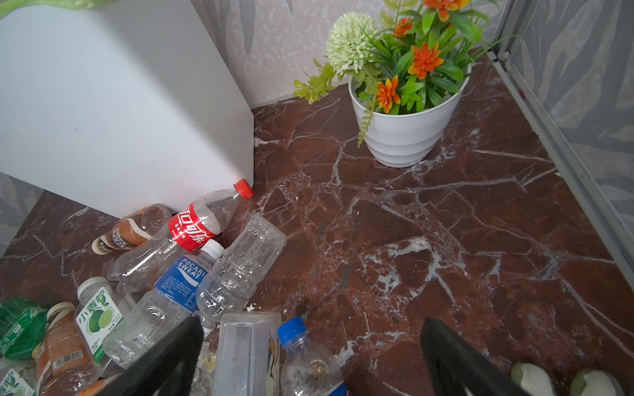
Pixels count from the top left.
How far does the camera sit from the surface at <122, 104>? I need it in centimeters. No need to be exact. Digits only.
23
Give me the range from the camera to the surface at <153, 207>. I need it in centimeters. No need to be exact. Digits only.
38
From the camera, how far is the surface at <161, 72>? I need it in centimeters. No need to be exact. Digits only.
23
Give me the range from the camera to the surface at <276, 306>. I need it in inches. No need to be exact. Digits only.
12
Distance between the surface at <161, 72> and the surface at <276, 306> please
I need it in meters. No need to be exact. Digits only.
0.29
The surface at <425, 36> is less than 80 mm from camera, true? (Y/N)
N
